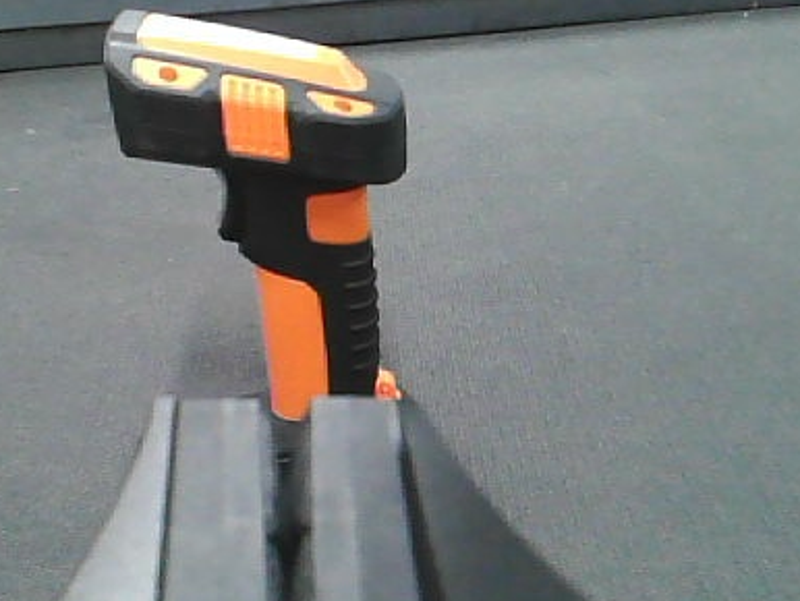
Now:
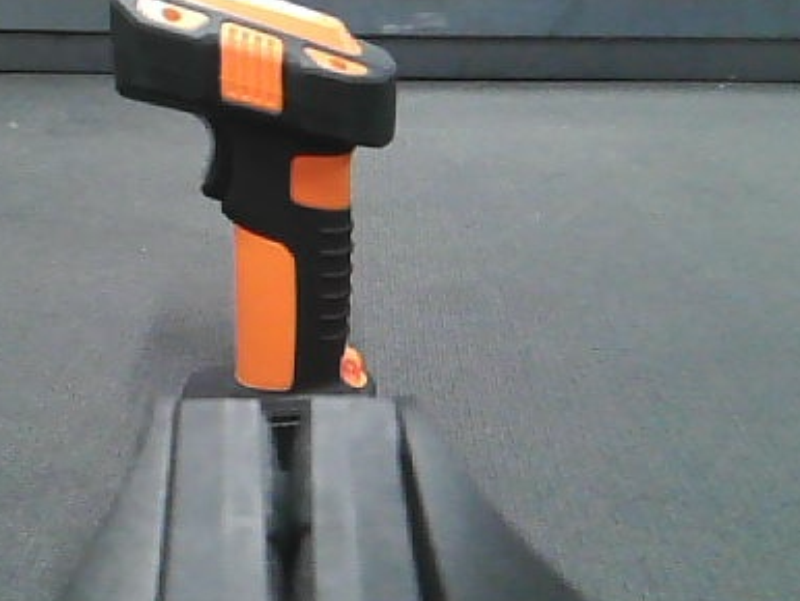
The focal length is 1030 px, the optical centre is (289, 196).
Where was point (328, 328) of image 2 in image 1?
[360, 357]
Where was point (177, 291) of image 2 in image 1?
[207, 304]
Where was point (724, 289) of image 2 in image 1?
[759, 252]
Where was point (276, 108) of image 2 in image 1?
[284, 157]
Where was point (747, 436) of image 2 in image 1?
[791, 420]
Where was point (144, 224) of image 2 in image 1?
[168, 232]
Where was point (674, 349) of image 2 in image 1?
[712, 326]
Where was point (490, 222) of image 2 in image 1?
[516, 197]
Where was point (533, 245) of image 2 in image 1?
[561, 219]
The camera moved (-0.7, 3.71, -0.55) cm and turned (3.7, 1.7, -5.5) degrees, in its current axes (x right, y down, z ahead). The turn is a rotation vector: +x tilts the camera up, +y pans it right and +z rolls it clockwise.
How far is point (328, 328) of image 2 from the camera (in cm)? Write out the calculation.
Same point in image 1: (360, 357)
Lens distortion: small
Without the rotation = (360, 357) rotated by (-3.7, -1.7, 5.5) degrees = (311, 430)
Disparity in y = 430 - 328 = 102 px
Pixels from centre = 430 - 196 = 234 px
Depth = (focal length * move down - pixels from centre * move ahead) / disparity = (1030 * 3.71 - 234 * (-0.55)) / 102 = (3821.3 - (-128.7)) / 102 = 3950 / 102 = 38.7 cm
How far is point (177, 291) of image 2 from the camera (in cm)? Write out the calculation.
Same point in image 1: (207, 304)
Lens distortion: small
Without the rotation = (207, 304) rotated by (-3.7, -1.7, 5.5) degrees = (162, 362)
Disparity in y = 362 - 291 = 71 px
Pixels from centre = 362 - 196 = 166 px
Depth = (focal length * move down - pixels from centre * move ahead) / disparity = (1030 * 3.71 - 166 * (-0.55)) / 71 = (3821.3 - (-91.3)) / 71 = 3912.6 / 71 = 55.1 cm
